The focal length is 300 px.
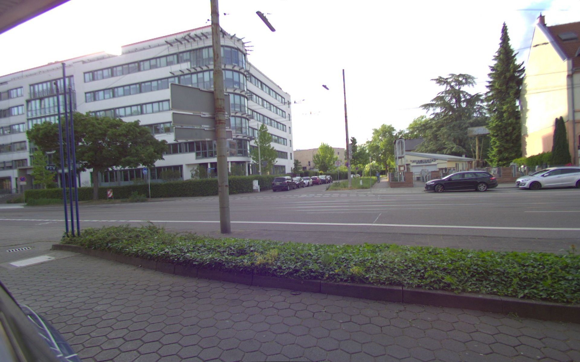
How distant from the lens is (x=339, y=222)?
11089mm

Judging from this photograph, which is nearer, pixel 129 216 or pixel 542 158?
pixel 129 216

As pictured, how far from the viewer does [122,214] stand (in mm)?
19090

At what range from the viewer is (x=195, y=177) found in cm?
3782

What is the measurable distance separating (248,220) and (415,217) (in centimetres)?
655

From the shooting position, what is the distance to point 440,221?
9940 mm

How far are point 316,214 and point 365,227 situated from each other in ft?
12.3

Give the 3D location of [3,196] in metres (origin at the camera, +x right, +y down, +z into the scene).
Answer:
(-45.30, 2.57, 48.43)

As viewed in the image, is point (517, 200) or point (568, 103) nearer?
point (517, 200)

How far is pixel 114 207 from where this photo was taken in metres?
26.2

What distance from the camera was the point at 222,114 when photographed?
9.28m

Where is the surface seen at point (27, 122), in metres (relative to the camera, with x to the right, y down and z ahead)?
(-45.12, -9.68, 52.59)

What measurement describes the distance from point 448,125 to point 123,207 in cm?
7198

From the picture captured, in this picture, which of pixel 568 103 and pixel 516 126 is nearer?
pixel 568 103

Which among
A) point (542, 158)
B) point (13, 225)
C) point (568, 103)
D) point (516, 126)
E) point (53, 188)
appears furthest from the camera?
point (53, 188)

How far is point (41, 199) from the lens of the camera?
34955mm

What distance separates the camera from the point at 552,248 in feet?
19.5

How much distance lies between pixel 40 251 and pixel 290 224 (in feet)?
24.5

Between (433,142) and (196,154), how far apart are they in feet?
197

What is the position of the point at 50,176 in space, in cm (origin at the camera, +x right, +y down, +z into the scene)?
(-3356, -45, 4311)

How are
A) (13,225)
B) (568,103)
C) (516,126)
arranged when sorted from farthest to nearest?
(516,126) → (568,103) → (13,225)

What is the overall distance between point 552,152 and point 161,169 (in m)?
45.8

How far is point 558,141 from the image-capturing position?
26.4 m
